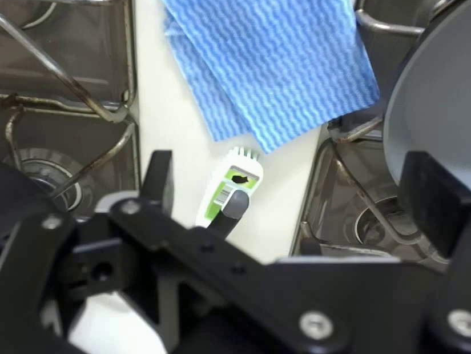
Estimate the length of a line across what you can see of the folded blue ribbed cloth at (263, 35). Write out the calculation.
Real span ≈ 14.2 cm
Edge pixels: (179, 66), (351, 4)
Apparent span = sqrt((351 - 179)^2 + (66 - 4)^2) = 183 px
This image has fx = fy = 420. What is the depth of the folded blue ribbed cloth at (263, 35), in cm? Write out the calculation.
Distance = focal length * real span / apparent span = 420 * 14.2 / 183 = 32.6 cm
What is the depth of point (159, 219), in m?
0.107
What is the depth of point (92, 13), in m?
0.342
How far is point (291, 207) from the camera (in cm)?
42.2
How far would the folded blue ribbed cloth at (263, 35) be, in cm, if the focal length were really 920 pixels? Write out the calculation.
Distance = focal length * real span / apparent span = 920 * 14.2 / 183 = 71.4 cm
